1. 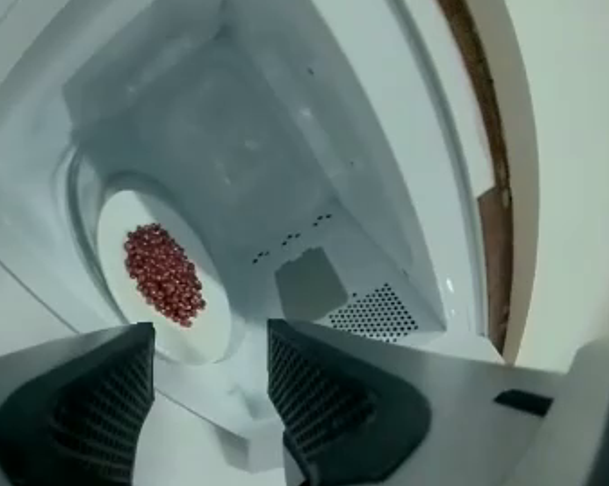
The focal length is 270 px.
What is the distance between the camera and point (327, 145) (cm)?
29
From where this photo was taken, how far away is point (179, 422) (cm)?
20
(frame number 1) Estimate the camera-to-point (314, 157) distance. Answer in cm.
33
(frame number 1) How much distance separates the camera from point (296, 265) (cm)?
34
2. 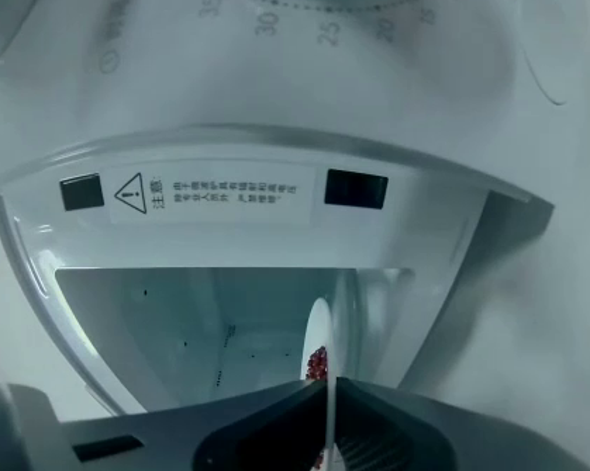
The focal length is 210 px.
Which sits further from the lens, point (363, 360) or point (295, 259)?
point (363, 360)
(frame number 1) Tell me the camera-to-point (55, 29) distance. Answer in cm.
5
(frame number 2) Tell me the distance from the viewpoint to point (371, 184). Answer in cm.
7
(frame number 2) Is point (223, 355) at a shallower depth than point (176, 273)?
no
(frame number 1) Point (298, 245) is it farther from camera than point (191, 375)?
yes
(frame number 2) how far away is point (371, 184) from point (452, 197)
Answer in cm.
4
